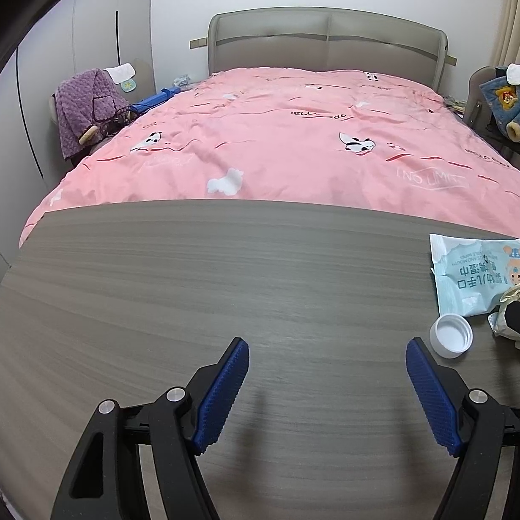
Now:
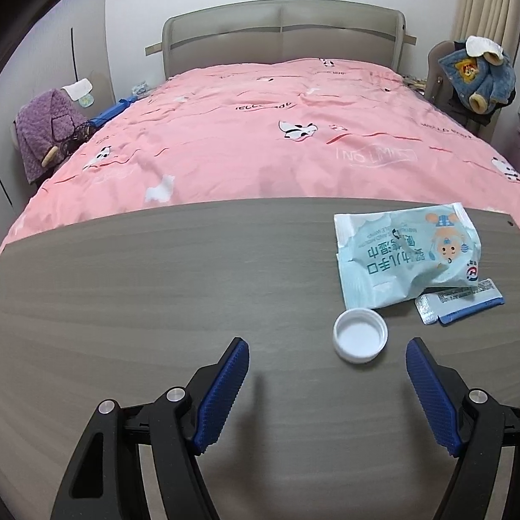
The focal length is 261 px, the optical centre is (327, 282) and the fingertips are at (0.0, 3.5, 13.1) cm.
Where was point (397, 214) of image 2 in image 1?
[485, 243]
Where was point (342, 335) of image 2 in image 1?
[439, 334]
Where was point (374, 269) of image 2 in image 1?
[463, 285]
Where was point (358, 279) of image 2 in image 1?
[451, 291]
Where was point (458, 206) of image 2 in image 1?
out of view
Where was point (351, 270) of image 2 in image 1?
[445, 283]
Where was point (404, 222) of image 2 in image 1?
[490, 250]
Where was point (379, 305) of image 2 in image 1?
[465, 314]
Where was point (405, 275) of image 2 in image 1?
[487, 293]
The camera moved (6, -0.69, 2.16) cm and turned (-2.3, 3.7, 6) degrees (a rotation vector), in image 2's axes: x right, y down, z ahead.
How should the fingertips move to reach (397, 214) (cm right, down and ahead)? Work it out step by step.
Same point in image 1: (485, 243)
Lens distortion: too large to triangulate
Estimated depth ≈ 15.7 cm
Right of the camera ≈ 4.5 cm
Down from the camera ≈ -4.2 cm
From the fingertips = (right, down, depth) - fingertips = (4.5, -4.2, 15.7) - (0.0, 3.5, 13.1) = (4.5, -7.7, 2.6) cm
Between the fingers? no
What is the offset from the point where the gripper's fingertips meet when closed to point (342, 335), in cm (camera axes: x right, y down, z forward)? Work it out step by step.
Same point in image 1: (439, 334)
Lens distortion: too large to triangulate
Estimated depth ≈ 14.1 cm
Right of the camera = (x - centre x) · depth / focal length = (342 - 327) · 14.1 / 261 = 0.8 cm
Down from the camera = (y - centre y) · depth / focal length = (335 - 282) · 14.1 / 261 = 2.9 cm
From the fingertips = (right, down, depth) - fingertips = (0.8, 2.9, 14.1) - (0.0, 3.5, 13.1) = (0.8, -0.6, 1.0) cm
Between the fingers? maybe
